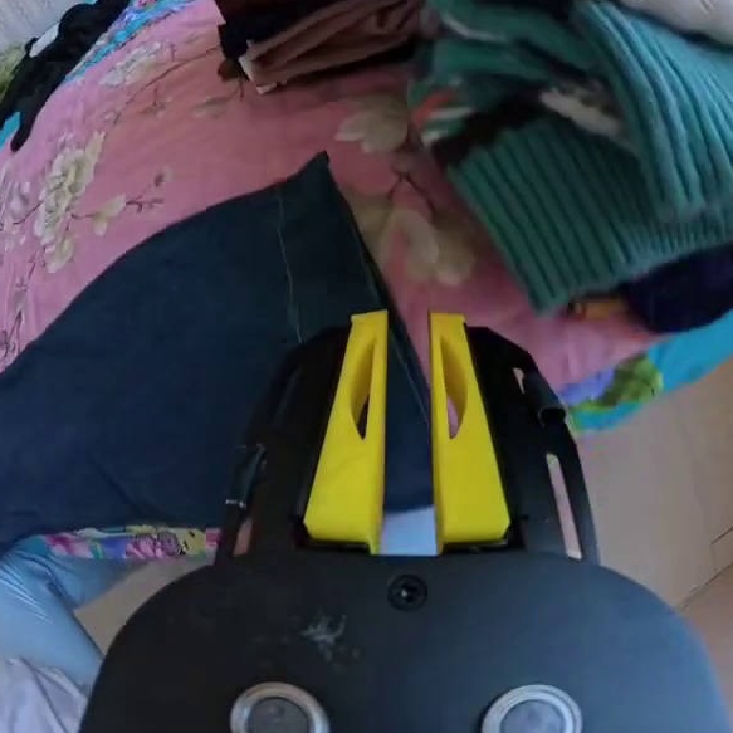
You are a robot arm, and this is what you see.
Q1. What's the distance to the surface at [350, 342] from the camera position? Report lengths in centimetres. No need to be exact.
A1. Approximately 10 centimetres.

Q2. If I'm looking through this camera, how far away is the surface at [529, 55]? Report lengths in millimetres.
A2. Approximately 92 millimetres.

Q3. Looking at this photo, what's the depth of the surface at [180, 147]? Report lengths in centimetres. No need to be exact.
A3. Approximately 31 centimetres.

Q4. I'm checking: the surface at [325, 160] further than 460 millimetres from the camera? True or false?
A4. False.

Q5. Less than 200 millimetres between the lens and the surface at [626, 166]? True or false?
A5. True.

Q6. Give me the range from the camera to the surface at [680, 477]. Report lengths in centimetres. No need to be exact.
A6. Approximately 63 centimetres.

